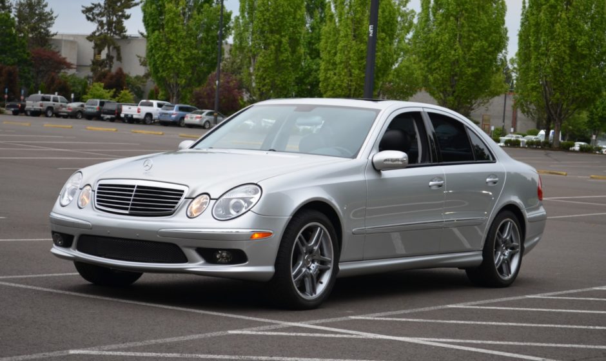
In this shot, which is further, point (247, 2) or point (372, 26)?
point (247, 2)

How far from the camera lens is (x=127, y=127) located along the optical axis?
57156 mm

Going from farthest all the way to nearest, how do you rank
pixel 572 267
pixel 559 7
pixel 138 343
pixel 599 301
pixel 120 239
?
pixel 559 7 > pixel 572 267 > pixel 599 301 > pixel 120 239 > pixel 138 343

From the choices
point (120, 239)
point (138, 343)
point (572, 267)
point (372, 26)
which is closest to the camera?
point (138, 343)

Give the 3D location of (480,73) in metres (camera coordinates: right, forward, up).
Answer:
(11.86, 66.94, 7.17)

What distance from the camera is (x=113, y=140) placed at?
38.2 meters

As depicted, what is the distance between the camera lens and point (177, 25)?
78812 millimetres

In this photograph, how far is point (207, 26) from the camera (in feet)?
262

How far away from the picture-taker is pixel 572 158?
51.2m

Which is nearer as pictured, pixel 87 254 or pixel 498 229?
pixel 87 254

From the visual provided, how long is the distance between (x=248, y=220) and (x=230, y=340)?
1093mm

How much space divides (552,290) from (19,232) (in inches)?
238

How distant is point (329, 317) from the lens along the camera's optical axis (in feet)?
23.1

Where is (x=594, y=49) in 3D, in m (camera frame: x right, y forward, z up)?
(18.44, 63.34, 8.25)

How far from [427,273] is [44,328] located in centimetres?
504

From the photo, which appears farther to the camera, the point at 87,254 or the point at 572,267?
the point at 572,267

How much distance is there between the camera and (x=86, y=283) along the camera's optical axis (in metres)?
8.04

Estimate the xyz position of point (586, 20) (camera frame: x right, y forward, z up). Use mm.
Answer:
(17827, 63062, 10079)

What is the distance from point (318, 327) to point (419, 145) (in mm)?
2638

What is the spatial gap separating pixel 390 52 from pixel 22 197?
181 ft

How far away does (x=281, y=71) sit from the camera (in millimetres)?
74062

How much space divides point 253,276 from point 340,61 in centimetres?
6404

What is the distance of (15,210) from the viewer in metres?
14.1
